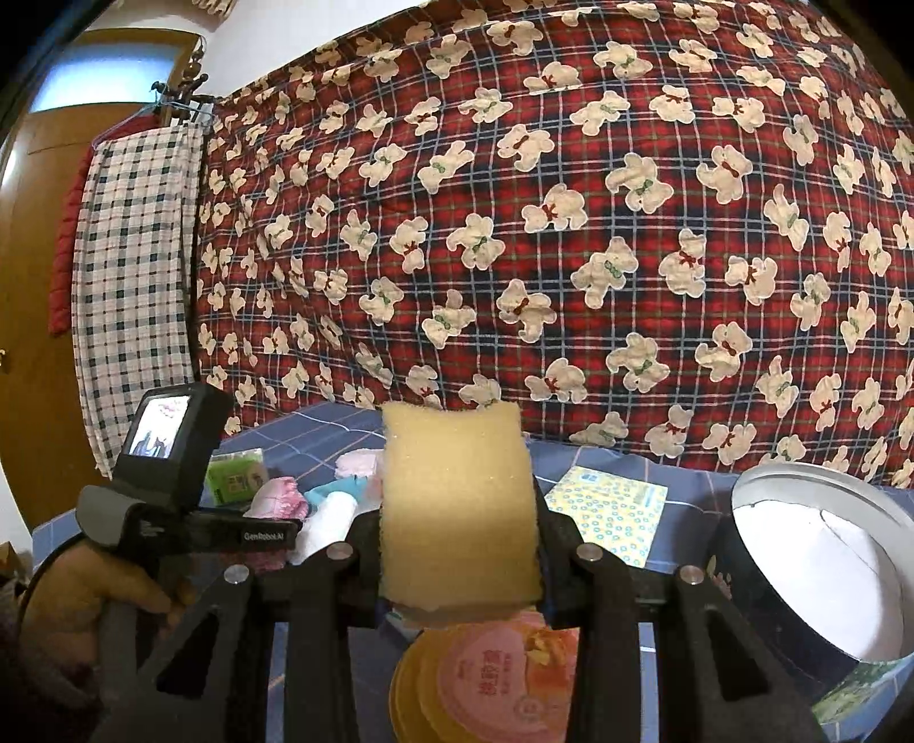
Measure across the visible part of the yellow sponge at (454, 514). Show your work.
True size ~ 4.1 cm
Edges: (381, 514), (535, 514)
Size in pixels = 535 - 381 = 154 px
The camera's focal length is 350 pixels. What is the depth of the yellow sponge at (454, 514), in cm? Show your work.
Depth = focal length * true size / size in pixels = 350 * 4.1 / 154 = 9.3 cm
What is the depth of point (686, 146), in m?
0.256
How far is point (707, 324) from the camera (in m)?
0.321
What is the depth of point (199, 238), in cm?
68.2
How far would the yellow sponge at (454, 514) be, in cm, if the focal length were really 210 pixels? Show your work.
Depth = focal length * true size / size in pixels = 210 * 4.1 / 154 = 5.6 cm
